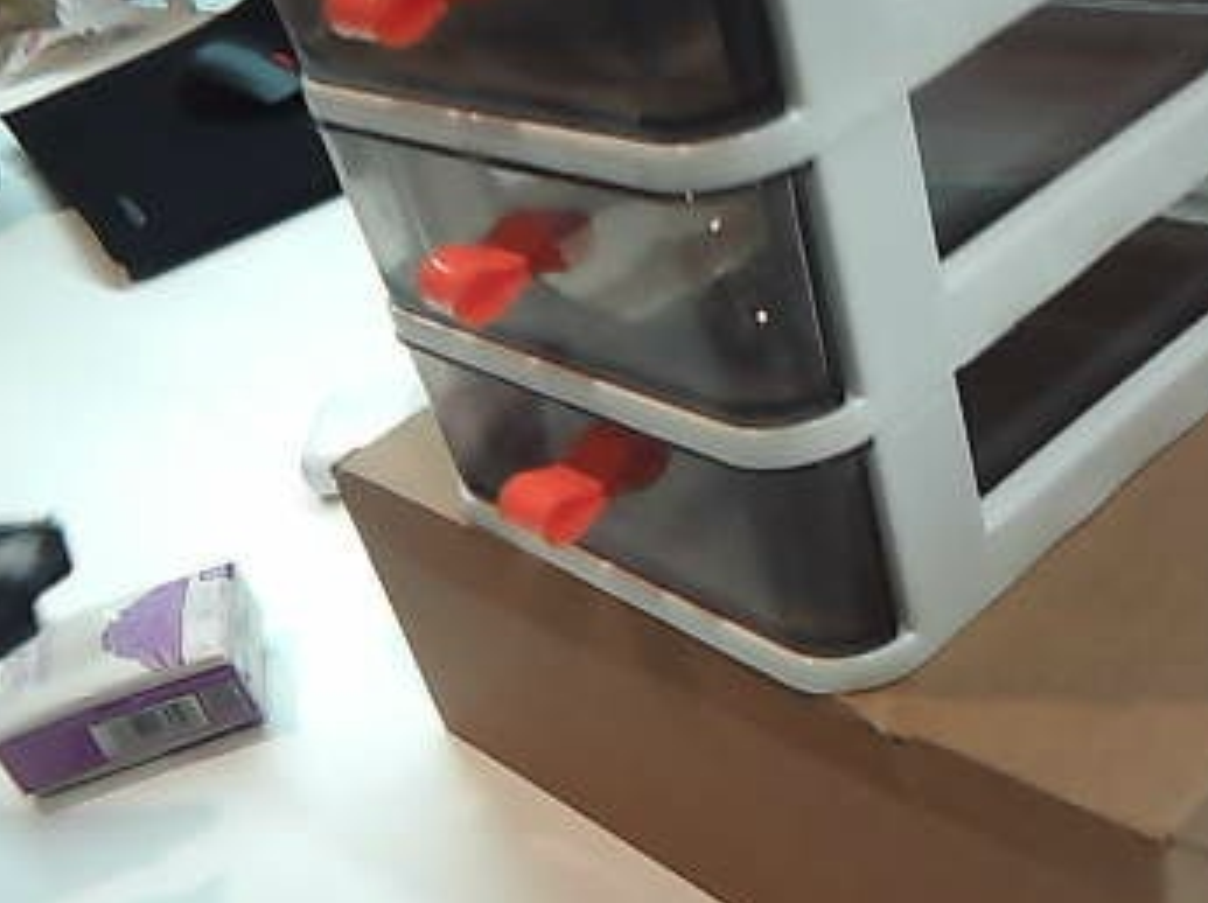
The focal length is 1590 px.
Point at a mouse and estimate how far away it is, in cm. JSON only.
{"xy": [232, 78], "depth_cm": 94.1}
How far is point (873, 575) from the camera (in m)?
0.28
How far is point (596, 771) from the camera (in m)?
0.39
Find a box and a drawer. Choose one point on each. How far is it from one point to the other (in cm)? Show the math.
Box: pixel (141, 680), depth ≈ 46.0 cm
Drawer: pixel (779, 551), depth ≈ 28.1 cm
Offset in the image plane ≈ 17.0 cm
Depth offset = 46.0 - 28.1 = 17.9 cm
Distance = sqrt(offset in the image plane^2 + depth offset^2) = sqrt(17.0^2 + 17.9^2) = 24.7 cm
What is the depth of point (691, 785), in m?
0.35
